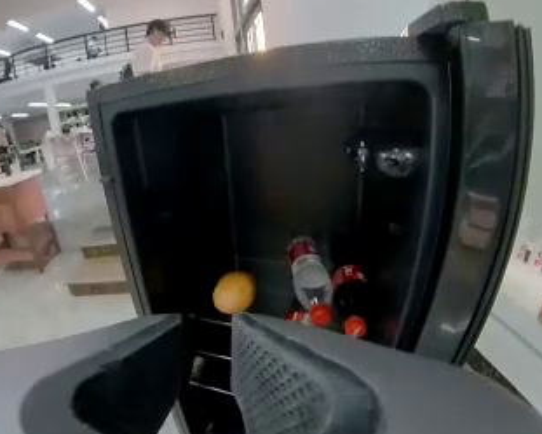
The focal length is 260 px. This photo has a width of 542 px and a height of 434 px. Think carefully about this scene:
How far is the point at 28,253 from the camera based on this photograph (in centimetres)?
165.8

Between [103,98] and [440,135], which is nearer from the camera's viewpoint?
[440,135]

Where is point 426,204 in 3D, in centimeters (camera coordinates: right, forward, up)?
(14.4, 23.8, 0.8)

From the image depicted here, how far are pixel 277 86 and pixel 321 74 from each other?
0.04m

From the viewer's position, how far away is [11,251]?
5.394ft

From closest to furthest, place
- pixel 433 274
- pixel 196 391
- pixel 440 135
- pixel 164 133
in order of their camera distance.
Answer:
pixel 440 135
pixel 433 274
pixel 164 133
pixel 196 391

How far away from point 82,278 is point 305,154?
189.1cm

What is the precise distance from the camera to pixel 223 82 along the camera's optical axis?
0.754 feet

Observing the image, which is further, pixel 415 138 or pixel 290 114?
pixel 290 114

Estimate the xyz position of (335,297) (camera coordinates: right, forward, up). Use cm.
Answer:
(11.3, 46.3, -13.8)

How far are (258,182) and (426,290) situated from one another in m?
0.41

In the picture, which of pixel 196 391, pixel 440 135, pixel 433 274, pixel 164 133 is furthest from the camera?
pixel 196 391

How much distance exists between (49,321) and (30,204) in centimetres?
99.0

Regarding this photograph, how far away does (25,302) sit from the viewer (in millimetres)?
1370

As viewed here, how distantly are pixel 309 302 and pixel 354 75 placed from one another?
15.01 inches

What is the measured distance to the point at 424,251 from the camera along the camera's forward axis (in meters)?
0.25

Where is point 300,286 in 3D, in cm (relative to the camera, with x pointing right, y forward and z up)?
(5.7, 50.6, -13.1)

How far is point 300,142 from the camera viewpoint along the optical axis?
1.753 feet

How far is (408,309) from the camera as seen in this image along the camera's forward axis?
0.904 ft

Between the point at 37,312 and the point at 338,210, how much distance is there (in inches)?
78.40

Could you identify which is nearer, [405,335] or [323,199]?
[405,335]

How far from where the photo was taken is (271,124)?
20.73 inches

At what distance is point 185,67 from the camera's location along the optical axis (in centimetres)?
22.8
